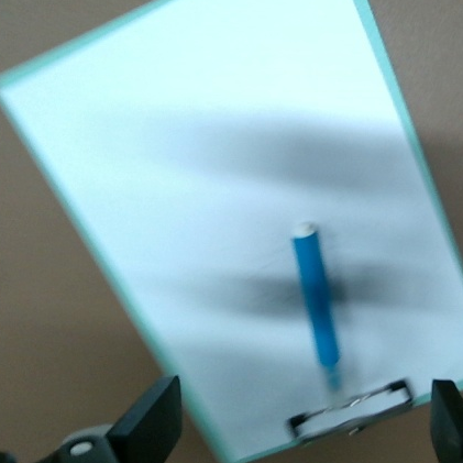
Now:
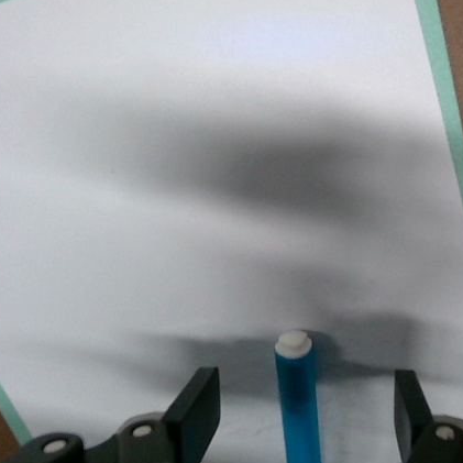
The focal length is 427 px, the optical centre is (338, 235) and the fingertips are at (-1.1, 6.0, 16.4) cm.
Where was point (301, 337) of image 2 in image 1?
[306, 226]
